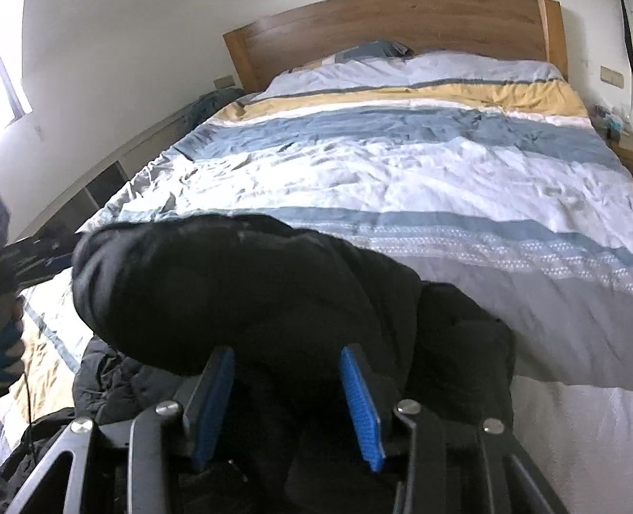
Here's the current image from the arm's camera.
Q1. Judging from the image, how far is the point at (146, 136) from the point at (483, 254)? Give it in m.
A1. 1.90 m.

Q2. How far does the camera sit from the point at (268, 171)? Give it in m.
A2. 0.72 m.

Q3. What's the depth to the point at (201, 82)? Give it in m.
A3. 1.73 m.

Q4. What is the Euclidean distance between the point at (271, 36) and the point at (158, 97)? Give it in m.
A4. 0.81 m.

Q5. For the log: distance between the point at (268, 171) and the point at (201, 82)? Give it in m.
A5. 1.59 m.

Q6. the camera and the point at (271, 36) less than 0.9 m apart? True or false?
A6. False.

